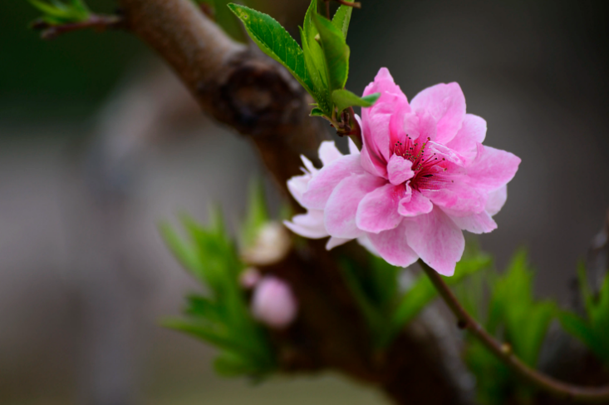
### Tell me the distance between the pink flower @ [410, 180] and the point at [358, 182].
1.2 cm

### Tell me the distance between the point at [195, 76] and the serrated leaf @ [274, 41].
6.0 cm

### Tell me the distance between the point at [166, 28] and the point at [156, 12].
0.5 cm

### Tell me the distance between the camera and the serrated leaf @ [274, 41].
10.6 cm

### Find the distance between the point at [156, 12] and the camera.
15.7 cm

### What depth does the camera see the pink flower @ [410, 180] at?
11.0 cm

### I'm checking: the point at [195, 76] further than 40 cm from the camera? (yes/no)
no

### In this picture, how far from the camera is the point at [358, 182]?
10.5 cm

